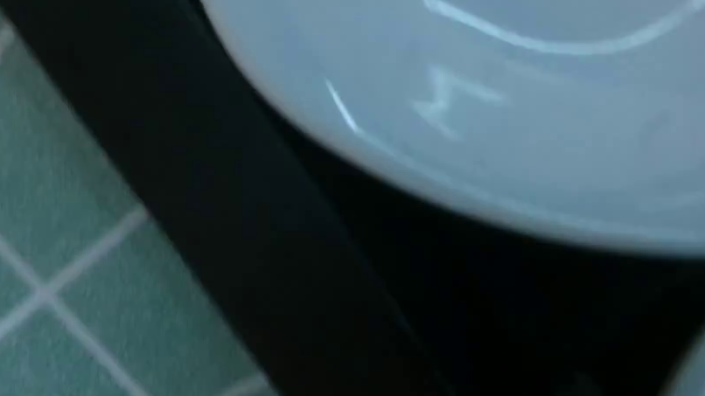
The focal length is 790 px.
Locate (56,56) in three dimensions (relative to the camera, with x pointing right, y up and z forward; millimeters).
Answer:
(-43, 20, 118)

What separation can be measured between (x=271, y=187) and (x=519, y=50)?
49mm

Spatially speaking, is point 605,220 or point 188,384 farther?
point 188,384

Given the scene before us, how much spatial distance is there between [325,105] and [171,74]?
0.024 m

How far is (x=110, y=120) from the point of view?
11.8 centimetres

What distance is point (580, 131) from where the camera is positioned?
12.7cm

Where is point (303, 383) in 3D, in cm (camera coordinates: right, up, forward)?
(-0.8, -2.9, 12.4)

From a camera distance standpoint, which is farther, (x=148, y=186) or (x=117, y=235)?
(x=117, y=235)

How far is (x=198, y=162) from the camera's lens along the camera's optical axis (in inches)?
4.68

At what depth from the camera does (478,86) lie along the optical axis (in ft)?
0.420

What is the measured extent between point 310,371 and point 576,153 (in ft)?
0.180

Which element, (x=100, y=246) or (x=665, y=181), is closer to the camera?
(x=665, y=181)

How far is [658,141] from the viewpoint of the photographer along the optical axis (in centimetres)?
12.6

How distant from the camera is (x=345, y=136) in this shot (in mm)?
109

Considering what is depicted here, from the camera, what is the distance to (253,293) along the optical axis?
0.400ft

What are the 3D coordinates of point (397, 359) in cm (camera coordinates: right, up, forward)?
(0.7, -2.6, 12.4)

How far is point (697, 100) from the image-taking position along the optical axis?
0.420ft

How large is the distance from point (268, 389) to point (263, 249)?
4.7cm

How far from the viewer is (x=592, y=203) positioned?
12.0 cm

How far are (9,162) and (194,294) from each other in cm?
4.1

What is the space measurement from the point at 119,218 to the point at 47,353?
3.2cm
